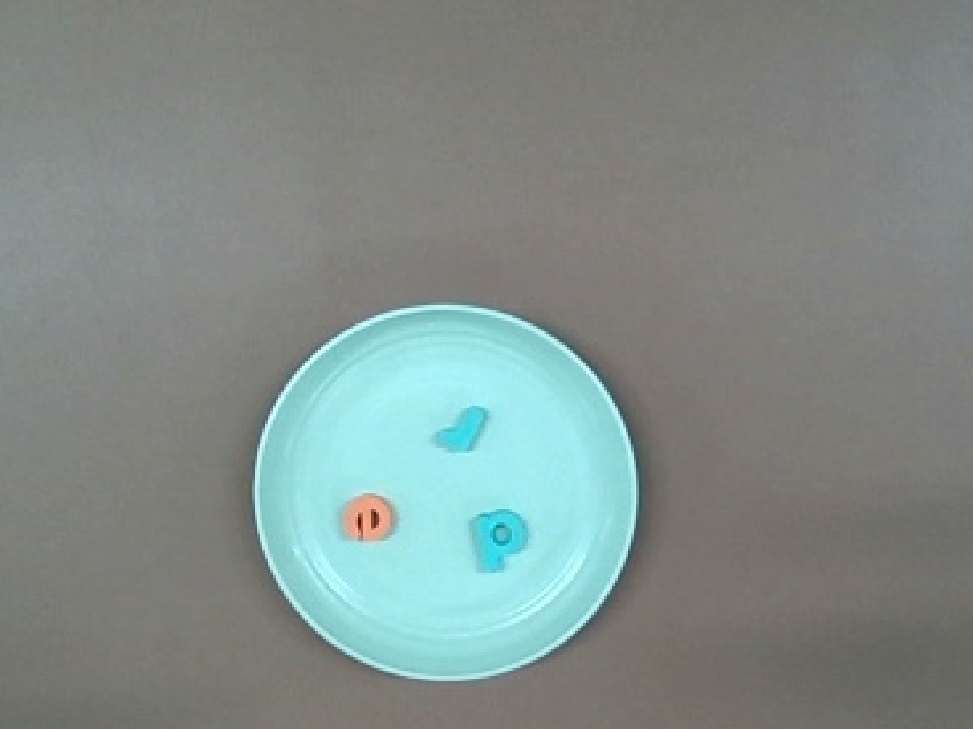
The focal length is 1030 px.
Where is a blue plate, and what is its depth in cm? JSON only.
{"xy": [444, 478], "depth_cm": 55.1}
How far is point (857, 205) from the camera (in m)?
0.535
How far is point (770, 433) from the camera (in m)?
0.553
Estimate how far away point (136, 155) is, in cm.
53.0
